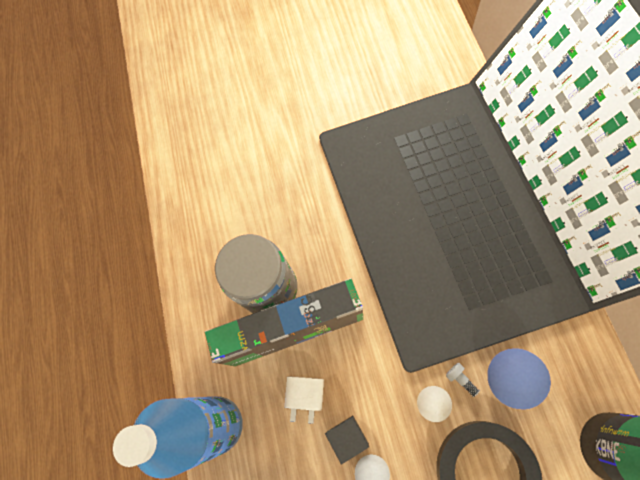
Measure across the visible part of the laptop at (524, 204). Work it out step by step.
Actual span: about 36.2 cm
Edges: (479, 70), (564, 320)
Apparent span = sqrt((564 - 479)^2 + (320 - 70)^2) = 264 px
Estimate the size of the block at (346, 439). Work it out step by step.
Actual span: about 3.8 cm
Edges: (332, 448), (361, 431)
Apparent span = sqrt((361 - 332)^2 + (448 - 431)^2) = 34 px
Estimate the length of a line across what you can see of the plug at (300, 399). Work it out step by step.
Actual span: about 4.3 cm
Edges: (285, 398), (321, 401)
Apparent span = sqrt((321 - 285)^2 + (401 - 398)^2) = 36 px
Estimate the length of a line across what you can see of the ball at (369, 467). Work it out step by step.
Actual span: about 3.4 cm
Edges: (356, 467), (387, 467)
Apparent span = 387 - 356 = 31 px
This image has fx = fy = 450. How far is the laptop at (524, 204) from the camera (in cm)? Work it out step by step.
Depth = focal length * actual span / apparent span = 450 * 36.2 / 264 = 61.7 cm
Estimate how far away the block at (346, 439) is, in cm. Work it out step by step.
Depth = focal length * actual span / apparent span = 450 * 3.8 / 34 = 50.3 cm
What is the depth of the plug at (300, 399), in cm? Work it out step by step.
Depth = focal length * actual span / apparent span = 450 * 4.3 / 36 = 53.8 cm
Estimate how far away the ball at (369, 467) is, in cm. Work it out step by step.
Depth = focal length * actual span / apparent span = 450 * 3.4 / 31 = 49.4 cm
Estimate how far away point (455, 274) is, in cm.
58.2
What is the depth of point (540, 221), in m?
0.594
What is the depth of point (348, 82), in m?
0.704
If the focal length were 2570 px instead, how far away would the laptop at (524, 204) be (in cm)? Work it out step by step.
Depth = focal length * actual span / apparent span = 2570 * 36.2 / 264 = 352.4 cm
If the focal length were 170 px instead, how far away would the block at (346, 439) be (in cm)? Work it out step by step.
Depth = focal length * actual span / apparent span = 170 * 3.8 / 34 = 19.0 cm
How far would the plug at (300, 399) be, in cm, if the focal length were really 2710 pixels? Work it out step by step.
Depth = focal length * actual span / apparent span = 2710 * 4.3 / 36 = 323.7 cm
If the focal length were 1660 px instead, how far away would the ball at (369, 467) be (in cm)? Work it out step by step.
Depth = focal length * actual span / apparent span = 1660 * 3.4 / 31 = 182.1 cm
